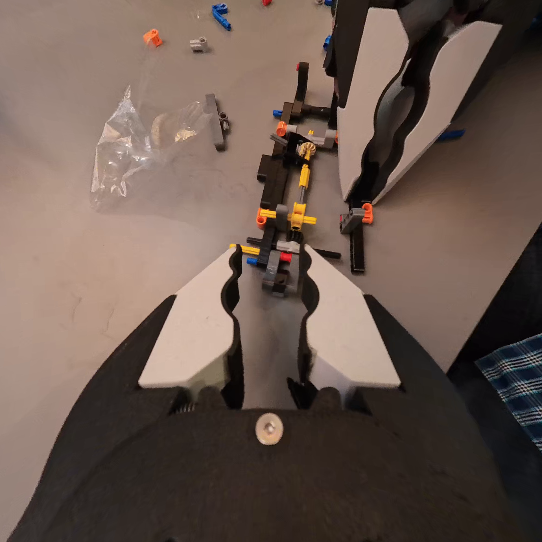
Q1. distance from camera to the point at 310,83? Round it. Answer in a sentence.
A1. It's 8 inches away.

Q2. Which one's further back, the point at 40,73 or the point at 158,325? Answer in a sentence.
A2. The point at 40,73 is further.

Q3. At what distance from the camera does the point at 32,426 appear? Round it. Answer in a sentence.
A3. It's about 6 inches away.

